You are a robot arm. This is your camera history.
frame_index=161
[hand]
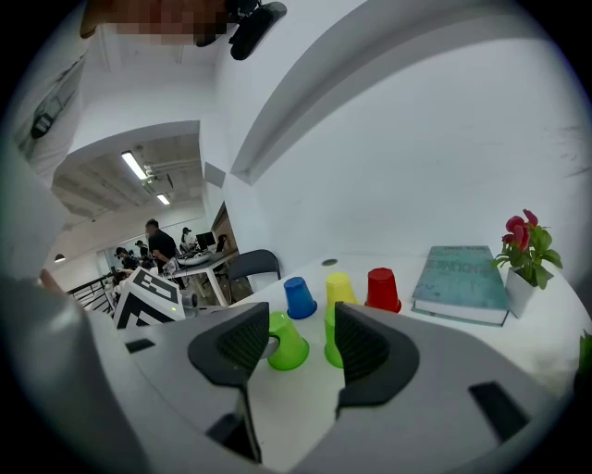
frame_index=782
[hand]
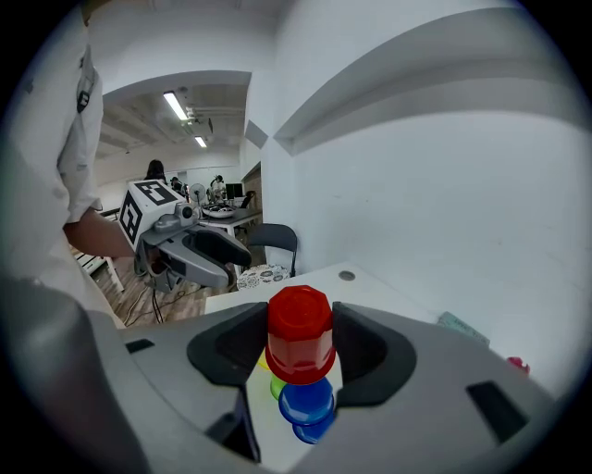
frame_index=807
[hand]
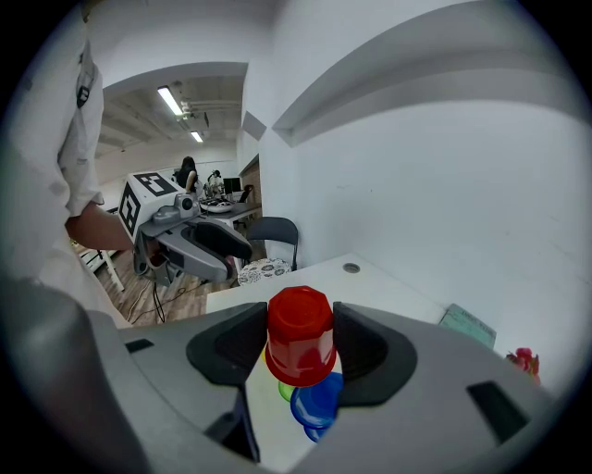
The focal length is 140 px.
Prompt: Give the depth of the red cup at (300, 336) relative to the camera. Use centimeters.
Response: 7.9

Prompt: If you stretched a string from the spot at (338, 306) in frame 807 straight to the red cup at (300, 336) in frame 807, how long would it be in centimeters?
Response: 3.2

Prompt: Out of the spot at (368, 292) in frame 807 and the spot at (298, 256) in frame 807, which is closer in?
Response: spot at (368, 292) in frame 807

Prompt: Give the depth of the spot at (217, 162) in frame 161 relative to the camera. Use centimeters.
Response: 99.8

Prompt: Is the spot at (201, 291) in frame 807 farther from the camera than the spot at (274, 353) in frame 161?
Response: Yes

